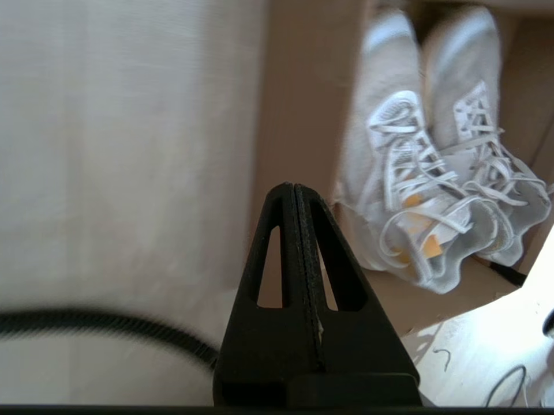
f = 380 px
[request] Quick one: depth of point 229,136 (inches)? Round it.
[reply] It's about 13 in away.
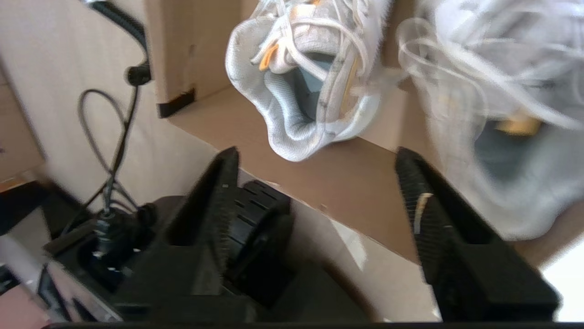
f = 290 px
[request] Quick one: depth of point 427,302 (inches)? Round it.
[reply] It's about 16 in away.
